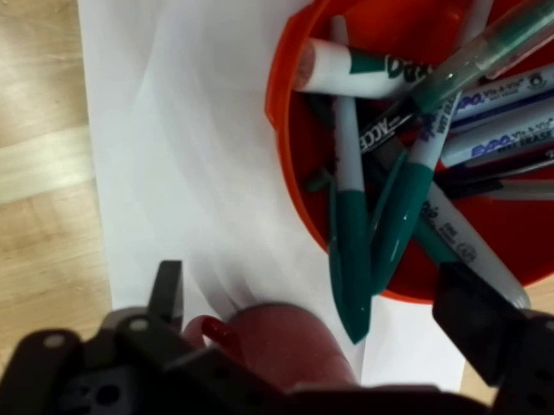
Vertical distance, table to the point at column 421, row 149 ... 66 mm
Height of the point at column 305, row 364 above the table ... 55 mm
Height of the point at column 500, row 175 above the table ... 61 mm
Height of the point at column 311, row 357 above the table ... 50 mm
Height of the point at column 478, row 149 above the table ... 60 mm
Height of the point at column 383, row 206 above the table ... 76 mm
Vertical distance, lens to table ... 229 mm
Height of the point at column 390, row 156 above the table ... 57 mm
